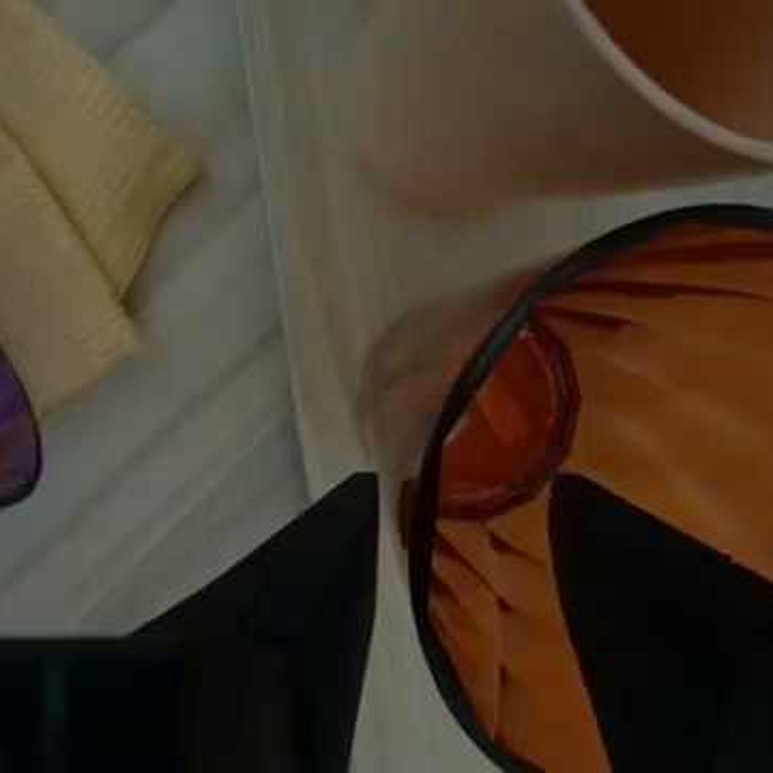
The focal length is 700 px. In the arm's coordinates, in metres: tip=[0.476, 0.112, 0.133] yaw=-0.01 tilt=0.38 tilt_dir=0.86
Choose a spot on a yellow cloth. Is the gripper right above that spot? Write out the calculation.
Yellow cloth: at (3, 149)
Spot straight below the gripper: (365, 439)
Error right in the image ≈ -0.101 m
Error up in the image ≈ 0.085 m
Image right, in the arm's axes = (cos(yaw), sin(yaw)) = (cos(-0.01), sin(-0.01)) = (1.000, -0.010)
Image up, in the arm's axes = (-sin(yaw), cos(yaw)) = (0.010, 1.000)
Move = error right × image right + error up × image up = -0.101 × (1.000, -0.010) + 0.085 × (0.010, 1.000) = (-0.100, 0.086) m
Goal = tip + move = (0.476, 0.112) + (-0.100, 0.086) = (0.376, 0.198) m
Length of the move = √((-0.100)² + 0.086²) = 0.132 m
Lined up (within 0.02 m)? 0.132 ≥ 0.02, so no
